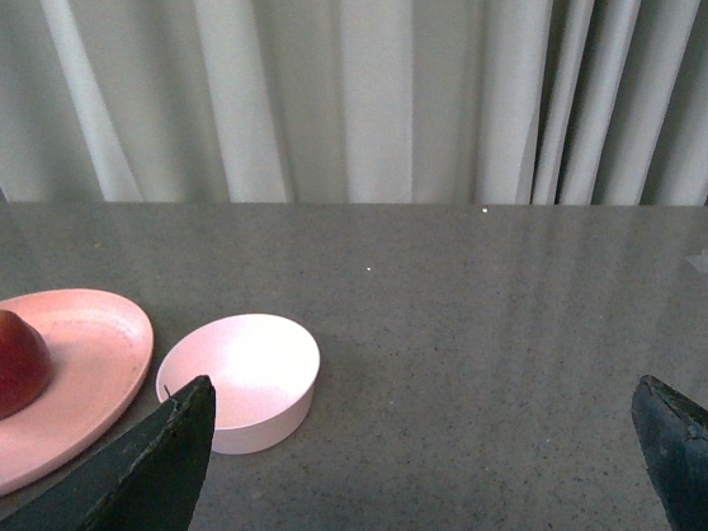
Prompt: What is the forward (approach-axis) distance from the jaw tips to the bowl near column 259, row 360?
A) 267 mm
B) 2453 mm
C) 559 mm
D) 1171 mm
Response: A) 267 mm

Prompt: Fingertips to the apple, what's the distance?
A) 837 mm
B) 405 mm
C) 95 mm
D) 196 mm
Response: B) 405 mm

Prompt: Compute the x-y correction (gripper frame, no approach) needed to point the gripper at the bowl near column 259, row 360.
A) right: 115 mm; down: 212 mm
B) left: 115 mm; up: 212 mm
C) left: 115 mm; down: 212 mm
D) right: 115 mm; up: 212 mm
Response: C) left: 115 mm; down: 212 mm

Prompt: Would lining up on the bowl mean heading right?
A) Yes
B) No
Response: B) No

